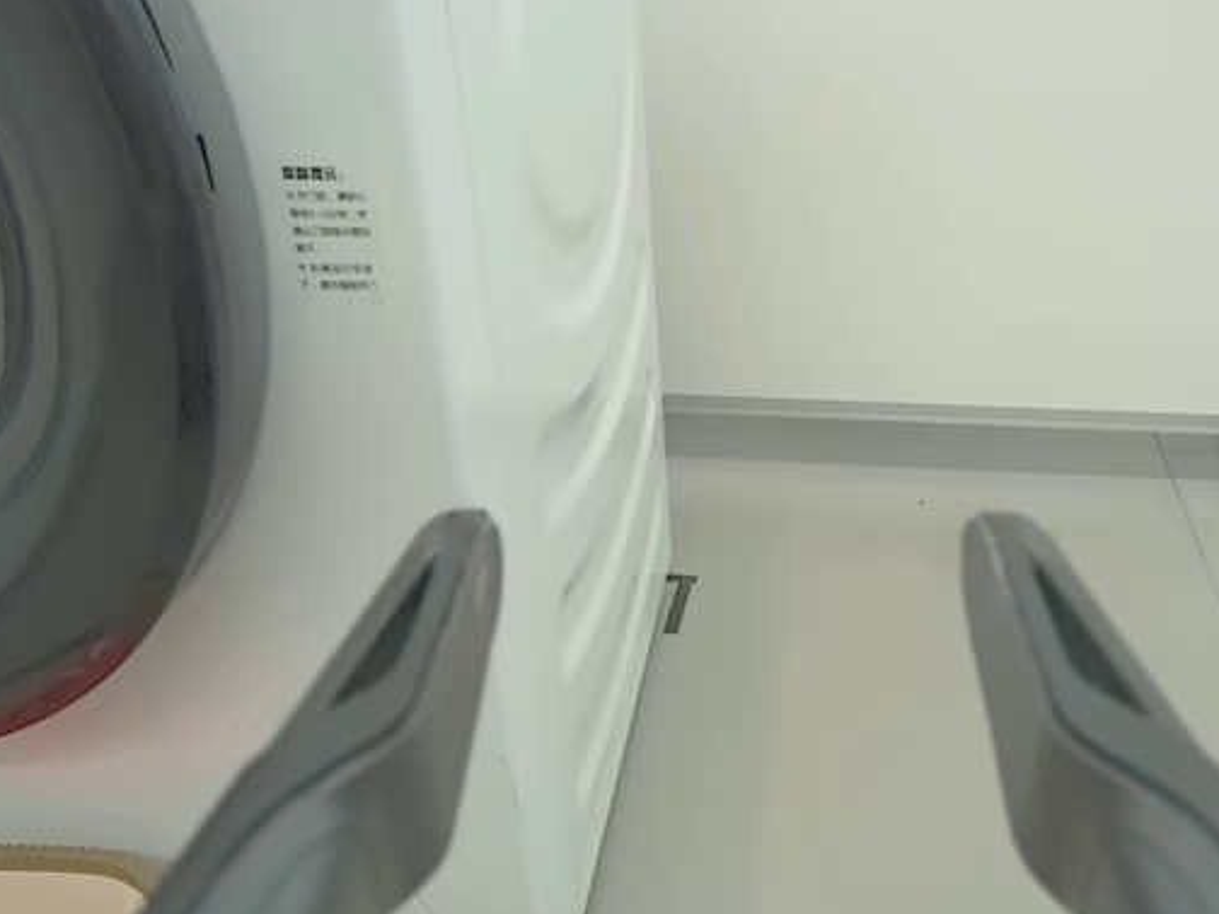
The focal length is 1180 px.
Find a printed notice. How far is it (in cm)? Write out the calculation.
Position in the image: (325, 194)
Edges: (323, 165), (337, 293)
Size in the image = sqrt((337 - 323)^2 + (293 - 165)^2) = 129 px
Physical size ≈ 4.1 cm
Depth = focal length * physical size / size in the image = 1180 * 4.1 / 129 = 37.5 cm
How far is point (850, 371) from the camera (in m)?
1.035
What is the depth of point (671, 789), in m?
0.765
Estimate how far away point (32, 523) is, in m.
0.440
